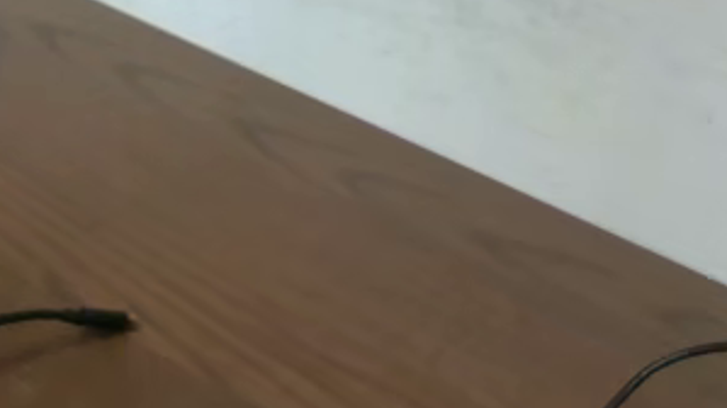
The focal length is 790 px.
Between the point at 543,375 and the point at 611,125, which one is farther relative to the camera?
the point at 611,125

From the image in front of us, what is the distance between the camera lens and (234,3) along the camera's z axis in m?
0.681

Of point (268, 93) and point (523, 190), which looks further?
point (268, 93)

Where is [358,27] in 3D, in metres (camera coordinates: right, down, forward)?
(-0.003, -0.139, 0.637)

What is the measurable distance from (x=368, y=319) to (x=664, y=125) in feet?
0.901

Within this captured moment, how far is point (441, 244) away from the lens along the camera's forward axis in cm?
51.7

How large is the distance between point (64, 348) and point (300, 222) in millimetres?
181

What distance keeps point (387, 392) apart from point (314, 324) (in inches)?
2.21

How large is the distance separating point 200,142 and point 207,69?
5.29 inches

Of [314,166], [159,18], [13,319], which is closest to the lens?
[13,319]

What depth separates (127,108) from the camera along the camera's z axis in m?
0.570

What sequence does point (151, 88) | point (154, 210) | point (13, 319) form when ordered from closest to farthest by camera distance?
point (13, 319), point (154, 210), point (151, 88)

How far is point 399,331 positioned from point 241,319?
0.279 feet

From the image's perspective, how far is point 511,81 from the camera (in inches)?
23.43

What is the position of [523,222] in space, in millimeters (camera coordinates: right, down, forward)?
(118, 14, 578)

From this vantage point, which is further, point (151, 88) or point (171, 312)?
point (151, 88)

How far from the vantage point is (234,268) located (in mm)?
434

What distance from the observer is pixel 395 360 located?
0.400 meters

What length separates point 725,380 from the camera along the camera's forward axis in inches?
18.29

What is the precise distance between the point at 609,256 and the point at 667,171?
74 mm

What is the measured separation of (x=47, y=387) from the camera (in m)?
0.325

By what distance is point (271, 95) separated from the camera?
2.162 ft

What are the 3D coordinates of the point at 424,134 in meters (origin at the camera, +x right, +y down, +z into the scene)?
(0.050, -0.055, 0.642)
